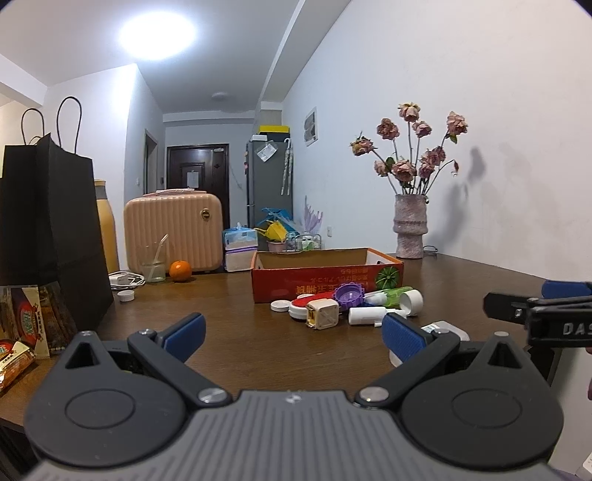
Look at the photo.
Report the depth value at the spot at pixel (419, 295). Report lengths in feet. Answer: 1.5
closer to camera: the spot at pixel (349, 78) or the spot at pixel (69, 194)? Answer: spot at pixel (69, 194)
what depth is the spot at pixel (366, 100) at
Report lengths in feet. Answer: 5.1
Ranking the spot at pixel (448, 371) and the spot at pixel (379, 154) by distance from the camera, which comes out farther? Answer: spot at pixel (379, 154)
